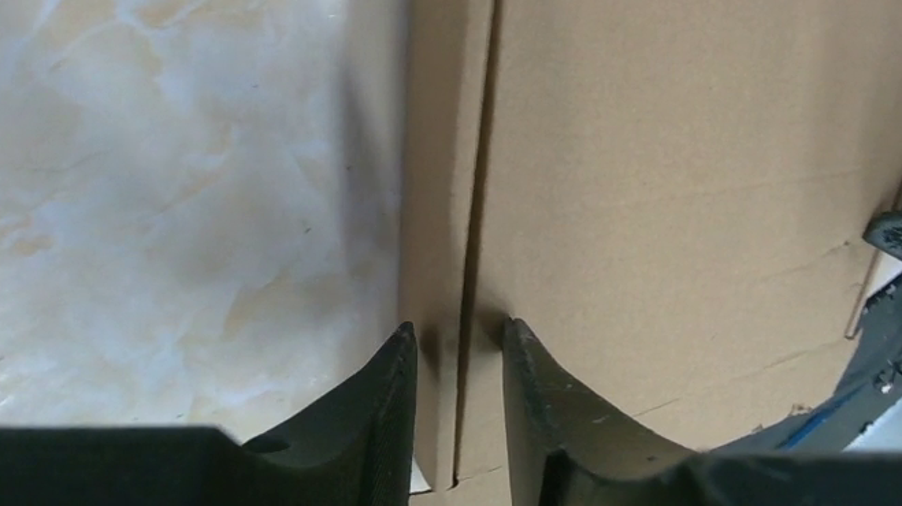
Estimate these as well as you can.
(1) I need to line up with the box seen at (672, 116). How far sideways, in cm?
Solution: Right by 5.4 centimetres.
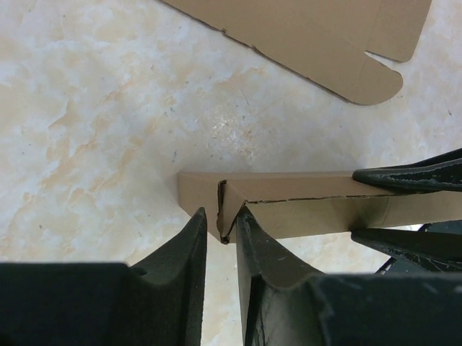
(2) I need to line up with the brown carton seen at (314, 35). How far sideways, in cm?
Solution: Right by 9.2 centimetres.
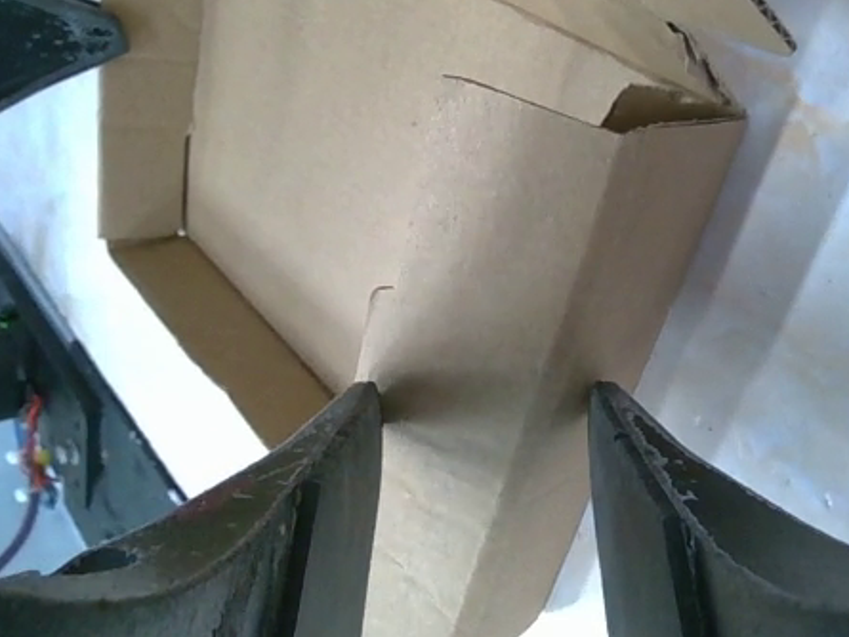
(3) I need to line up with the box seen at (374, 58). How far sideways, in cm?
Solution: Left by 2.9 centimetres.
